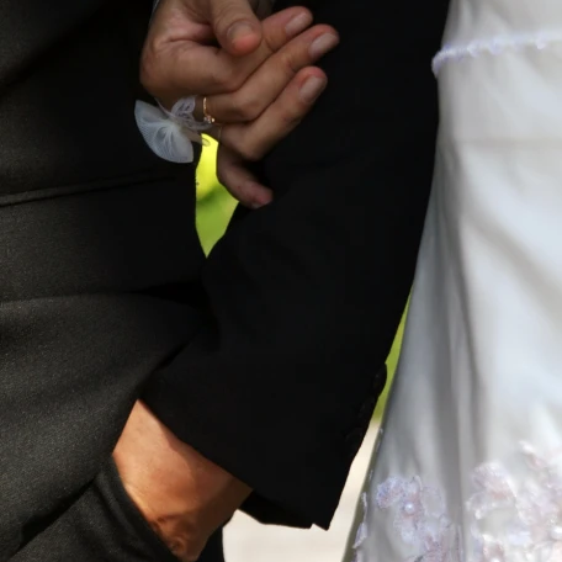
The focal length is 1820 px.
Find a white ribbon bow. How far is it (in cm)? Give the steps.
Position in the image: (170, 130)
Edges: (134, 109), (202, 143)
Size in the image = √((202 − 134)² + (143 − 109)²) = 76 px
Real size ≈ 5.3 cm
Depth = focal length × real size ÷ size in the image = 1820 × 5.3 ÷ 76 = 126.9 cm
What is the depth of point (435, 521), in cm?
106.1
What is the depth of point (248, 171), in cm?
129.0
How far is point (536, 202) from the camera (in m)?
1.029
